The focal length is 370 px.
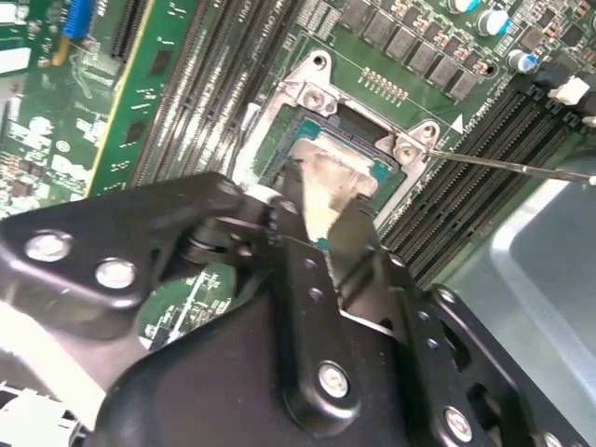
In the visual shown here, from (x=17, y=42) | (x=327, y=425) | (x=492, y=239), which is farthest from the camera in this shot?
(x=492, y=239)

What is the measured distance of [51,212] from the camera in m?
0.068

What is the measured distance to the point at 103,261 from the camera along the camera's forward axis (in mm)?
65

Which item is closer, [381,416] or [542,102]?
[381,416]

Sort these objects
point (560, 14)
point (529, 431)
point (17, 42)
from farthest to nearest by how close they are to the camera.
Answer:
point (560, 14) > point (17, 42) > point (529, 431)

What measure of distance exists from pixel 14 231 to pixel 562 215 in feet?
0.636

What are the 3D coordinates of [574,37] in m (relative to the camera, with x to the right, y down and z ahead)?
(0.107, -0.071, 0.141)

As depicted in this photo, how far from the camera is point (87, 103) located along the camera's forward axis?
15.6cm

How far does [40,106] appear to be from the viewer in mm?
156

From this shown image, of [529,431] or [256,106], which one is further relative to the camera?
[256,106]

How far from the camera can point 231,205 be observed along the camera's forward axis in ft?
0.339

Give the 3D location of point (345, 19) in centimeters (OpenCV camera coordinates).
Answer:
(1.8, -7.6, 13.7)

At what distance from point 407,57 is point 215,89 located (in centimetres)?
7.8

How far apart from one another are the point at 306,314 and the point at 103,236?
4.2 cm

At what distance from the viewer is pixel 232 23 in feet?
0.455

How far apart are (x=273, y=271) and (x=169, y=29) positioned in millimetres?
94

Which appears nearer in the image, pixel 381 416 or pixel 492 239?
pixel 381 416

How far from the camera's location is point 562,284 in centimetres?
14.7

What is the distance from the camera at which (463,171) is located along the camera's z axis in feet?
0.555

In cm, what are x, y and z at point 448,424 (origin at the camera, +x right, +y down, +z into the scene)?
(2.7, 3.6, 6.4)

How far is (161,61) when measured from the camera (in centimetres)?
13.2

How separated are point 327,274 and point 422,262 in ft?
0.399
